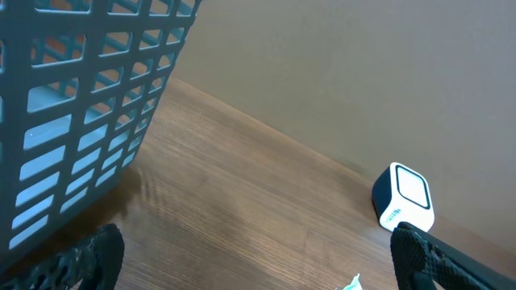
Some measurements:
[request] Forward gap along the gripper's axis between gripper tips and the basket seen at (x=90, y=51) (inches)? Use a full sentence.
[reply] Measured along the approach axis, the fingertips are short of the basket seen at (x=90, y=51) by 2.6 inches.
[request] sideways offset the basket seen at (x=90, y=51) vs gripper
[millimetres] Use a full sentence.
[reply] Relative to the jaws, the side-to-side position of the basket seen at (x=90, y=51) is 83 millimetres left.
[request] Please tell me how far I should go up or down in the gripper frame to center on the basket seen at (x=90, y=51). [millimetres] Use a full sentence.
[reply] The TCP, moving up or down in the gripper frame to center on the basket seen at (x=90, y=51), needs to go 58 millimetres up.
